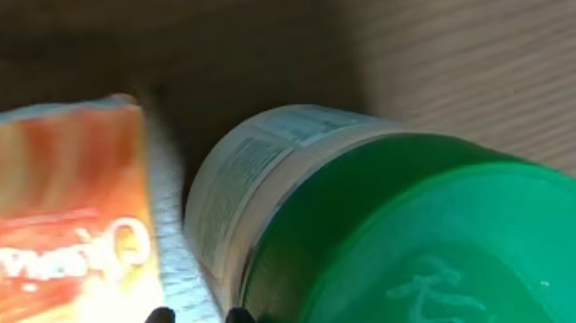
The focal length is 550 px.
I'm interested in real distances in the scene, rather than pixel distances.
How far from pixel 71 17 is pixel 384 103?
9.5 cm

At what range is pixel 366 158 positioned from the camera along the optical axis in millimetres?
95

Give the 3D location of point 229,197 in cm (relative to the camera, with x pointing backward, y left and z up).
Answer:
(-12.1, 1.3, -0.8)

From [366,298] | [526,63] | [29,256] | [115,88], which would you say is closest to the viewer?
[366,298]

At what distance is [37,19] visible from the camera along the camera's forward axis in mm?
134

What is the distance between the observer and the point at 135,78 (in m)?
0.146

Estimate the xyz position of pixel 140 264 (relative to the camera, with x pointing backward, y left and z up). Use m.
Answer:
(-0.127, 0.035, -0.025)

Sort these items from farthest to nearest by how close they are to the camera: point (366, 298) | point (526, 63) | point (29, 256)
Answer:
point (526, 63)
point (29, 256)
point (366, 298)

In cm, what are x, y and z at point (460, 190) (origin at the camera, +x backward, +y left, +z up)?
(-8.6, -2.5, -0.4)

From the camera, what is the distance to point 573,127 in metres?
0.199

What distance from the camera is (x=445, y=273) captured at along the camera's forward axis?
3.48 inches

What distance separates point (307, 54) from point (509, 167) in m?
0.085

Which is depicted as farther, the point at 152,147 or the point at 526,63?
the point at 526,63

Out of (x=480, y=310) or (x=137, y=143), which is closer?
(x=480, y=310)

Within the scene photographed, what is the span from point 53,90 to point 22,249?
46mm

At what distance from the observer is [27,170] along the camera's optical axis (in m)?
0.114

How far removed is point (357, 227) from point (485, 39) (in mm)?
121

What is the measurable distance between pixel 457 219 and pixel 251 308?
0.120 feet

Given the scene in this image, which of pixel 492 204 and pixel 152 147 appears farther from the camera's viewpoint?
pixel 152 147

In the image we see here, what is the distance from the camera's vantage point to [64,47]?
138 mm

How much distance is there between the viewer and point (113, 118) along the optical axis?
119mm

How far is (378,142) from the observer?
0.327 ft

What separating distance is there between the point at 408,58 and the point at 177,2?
72 millimetres
